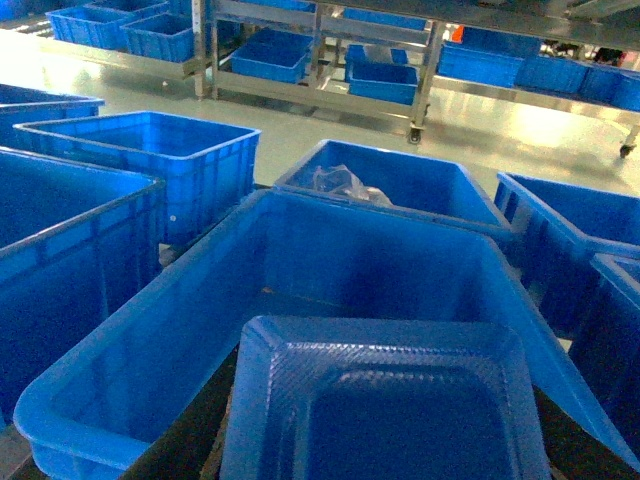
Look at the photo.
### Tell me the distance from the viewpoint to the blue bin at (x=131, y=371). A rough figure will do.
Roughly 275 millimetres

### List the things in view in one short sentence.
There are many blue bins, a piece of clear plastic, metal racks or rails, and part of the gripper.

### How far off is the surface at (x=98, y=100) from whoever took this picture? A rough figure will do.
Roughly 1047 millimetres

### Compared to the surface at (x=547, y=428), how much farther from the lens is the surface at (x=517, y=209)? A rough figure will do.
Roughly 768 millimetres

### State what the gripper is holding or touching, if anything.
The gripper does not appear to be holding anything.

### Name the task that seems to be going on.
Picking items from or placing them into bins.

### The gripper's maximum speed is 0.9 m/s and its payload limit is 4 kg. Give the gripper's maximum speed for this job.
The gripper's maximum speed is 0.9 m/s.

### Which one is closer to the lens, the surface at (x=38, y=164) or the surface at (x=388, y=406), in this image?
The surface at (x=388, y=406)

